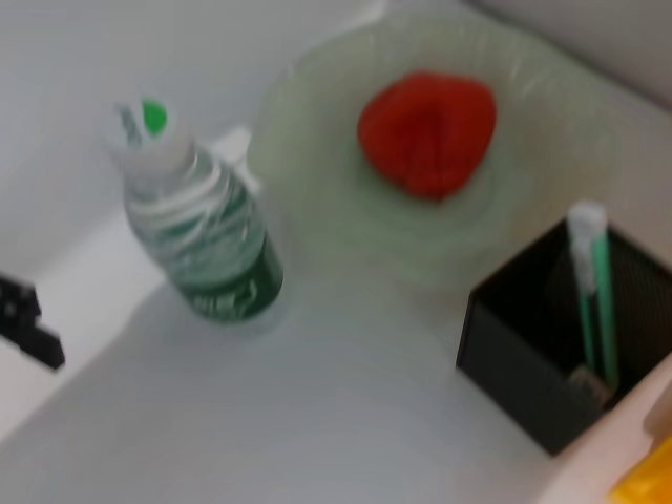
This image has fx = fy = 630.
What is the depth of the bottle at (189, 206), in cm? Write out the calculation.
Physical size ≈ 5.3 cm
Edges: (143, 245), (232, 172)
Size in the image = √((232 - 143)² + (245 - 172)²) = 115 px
Distance = focal length × physical size / size in the image = 630 × 5.3 / 115 = 29.0 cm
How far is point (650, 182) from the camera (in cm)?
41.5
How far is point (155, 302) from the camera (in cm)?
40.1
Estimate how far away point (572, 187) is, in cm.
41.6
